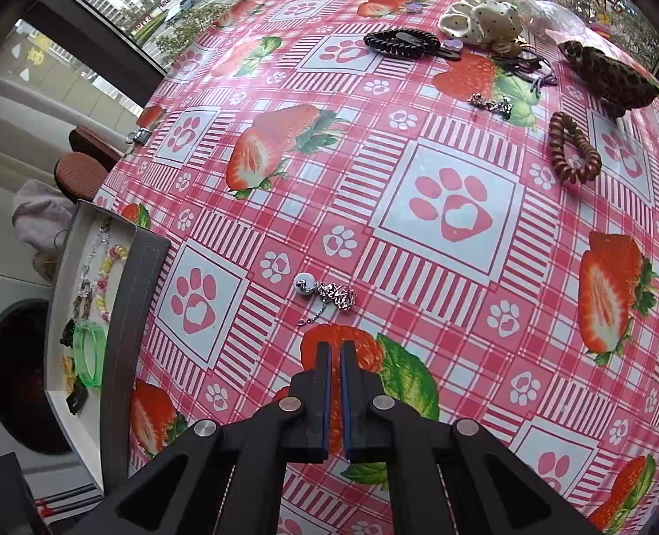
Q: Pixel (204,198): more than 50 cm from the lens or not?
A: no
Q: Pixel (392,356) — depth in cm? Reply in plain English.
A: That's 13.3 cm.
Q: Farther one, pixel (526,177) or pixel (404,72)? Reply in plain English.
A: It would be pixel (404,72).
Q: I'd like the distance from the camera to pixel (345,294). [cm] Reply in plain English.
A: 14.7 cm, roughly.
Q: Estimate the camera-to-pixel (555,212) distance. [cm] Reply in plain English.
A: I'd say 12.0 cm.
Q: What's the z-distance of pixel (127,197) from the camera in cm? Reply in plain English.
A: Somewhere near 24.3 cm.
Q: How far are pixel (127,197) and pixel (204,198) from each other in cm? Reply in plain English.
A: It's about 14.3 cm.
